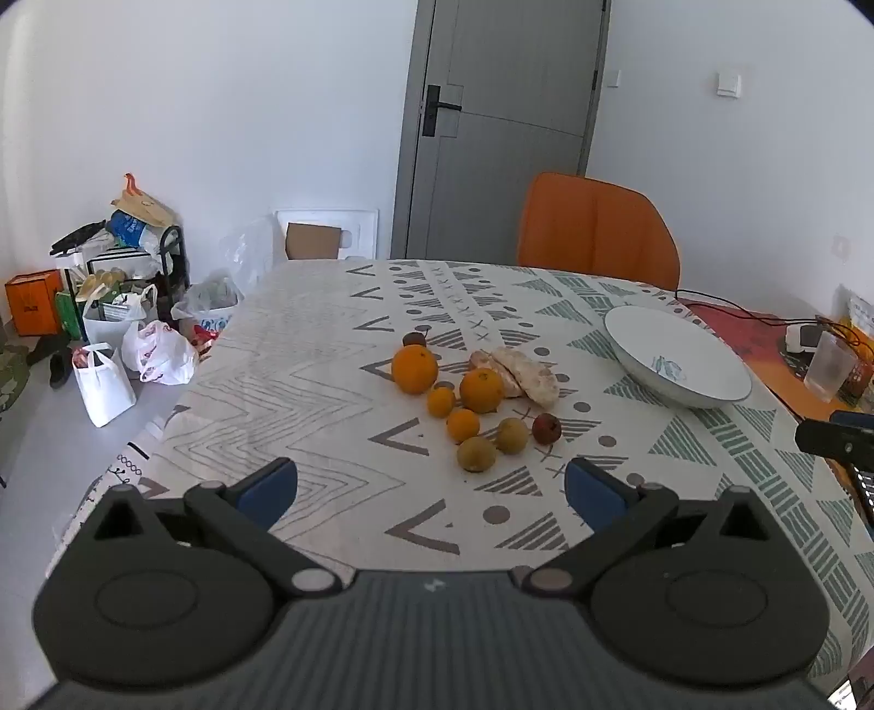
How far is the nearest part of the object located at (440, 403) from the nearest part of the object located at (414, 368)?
0.6 in
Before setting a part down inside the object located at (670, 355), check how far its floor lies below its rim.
1.3 in
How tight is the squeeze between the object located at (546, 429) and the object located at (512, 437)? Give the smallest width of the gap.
0.5 in
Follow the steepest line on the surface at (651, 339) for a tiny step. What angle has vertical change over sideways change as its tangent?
24°
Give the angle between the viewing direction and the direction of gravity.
57°
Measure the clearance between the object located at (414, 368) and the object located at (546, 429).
3.6 in
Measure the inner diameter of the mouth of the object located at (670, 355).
7.6 in
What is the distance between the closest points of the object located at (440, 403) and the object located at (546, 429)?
2.6 in
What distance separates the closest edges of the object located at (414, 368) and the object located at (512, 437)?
2.9 in
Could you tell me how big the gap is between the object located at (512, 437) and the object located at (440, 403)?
1.7 in
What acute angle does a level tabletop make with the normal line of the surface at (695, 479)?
90°
